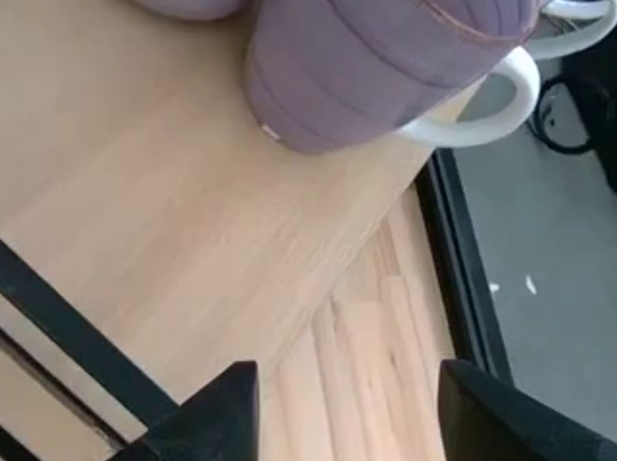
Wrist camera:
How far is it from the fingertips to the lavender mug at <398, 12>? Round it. The gap is 0.14 m.
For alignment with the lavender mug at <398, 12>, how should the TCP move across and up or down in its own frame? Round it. It's 0.02 m right and 0.07 m up in the gripper's frame.
